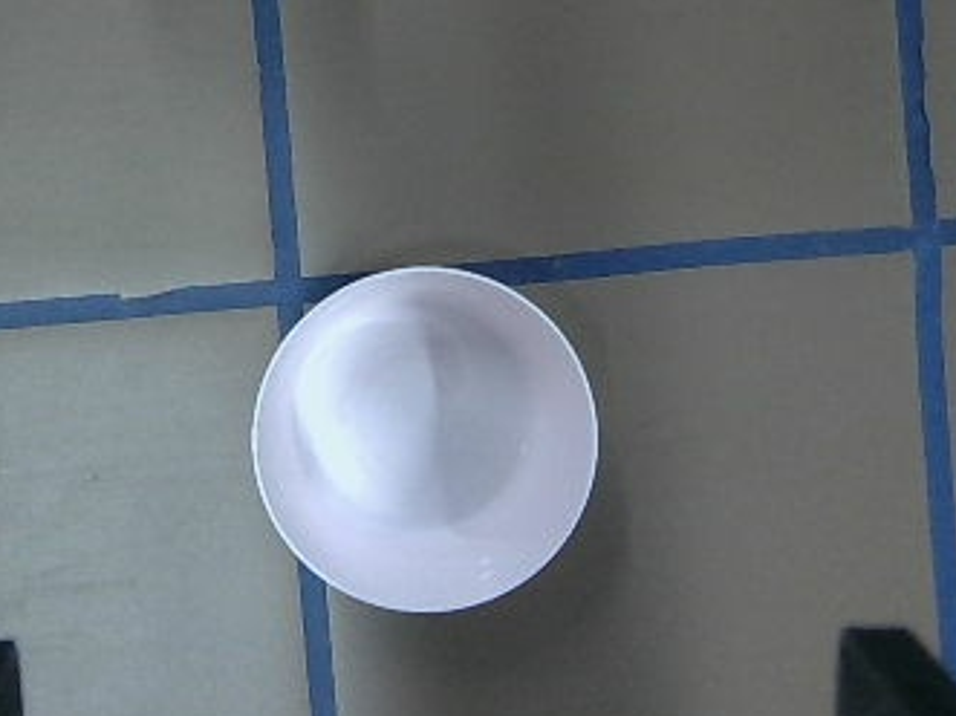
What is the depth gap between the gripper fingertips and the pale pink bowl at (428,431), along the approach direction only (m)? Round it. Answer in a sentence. The along-axis distance from the fingertips to the pale pink bowl at (428,431) works out to 0.34 meters.
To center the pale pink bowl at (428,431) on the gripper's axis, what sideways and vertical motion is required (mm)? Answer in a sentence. To line the gripper up with the pale pink bowl at (428,431) in its own frame, it should move 27 millimeters right and 74 millimeters down.
